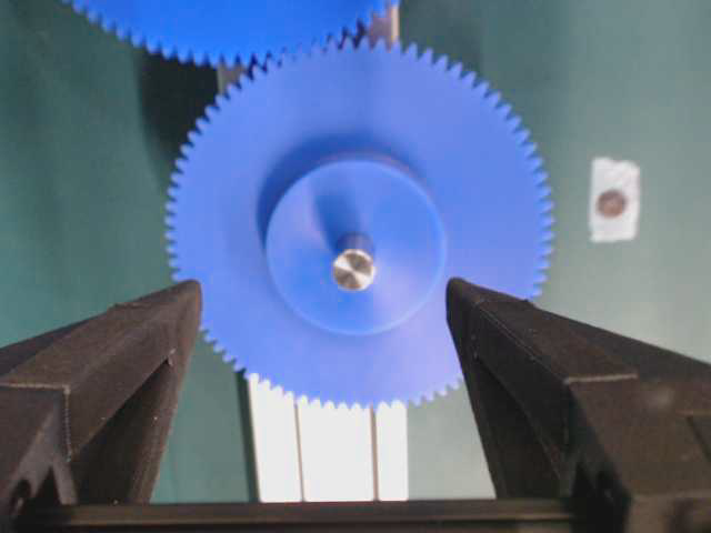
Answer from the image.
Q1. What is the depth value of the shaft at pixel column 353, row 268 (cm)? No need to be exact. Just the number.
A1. 20

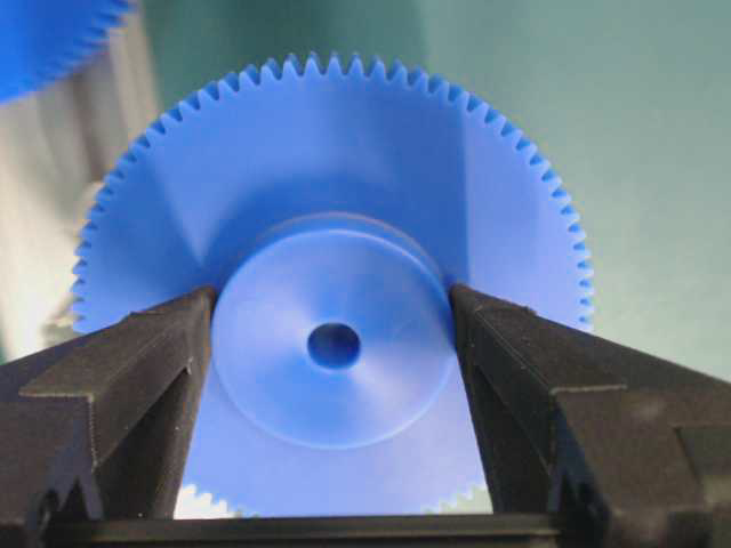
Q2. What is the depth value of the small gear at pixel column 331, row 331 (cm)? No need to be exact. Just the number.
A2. 16

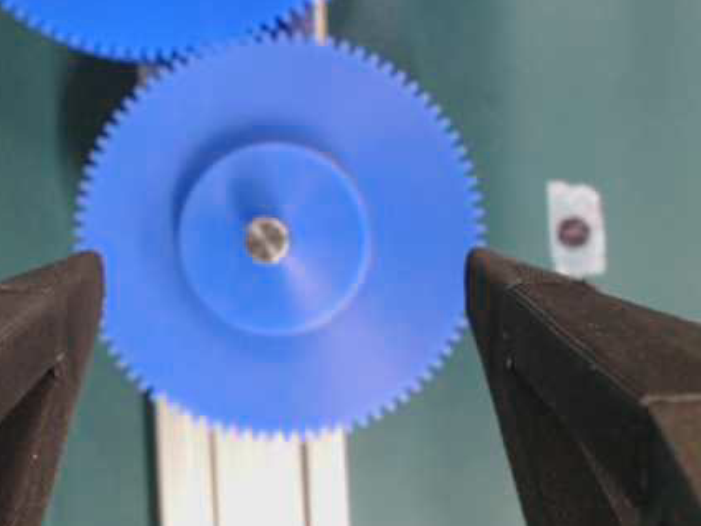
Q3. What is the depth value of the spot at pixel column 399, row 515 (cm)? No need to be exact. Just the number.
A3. 37

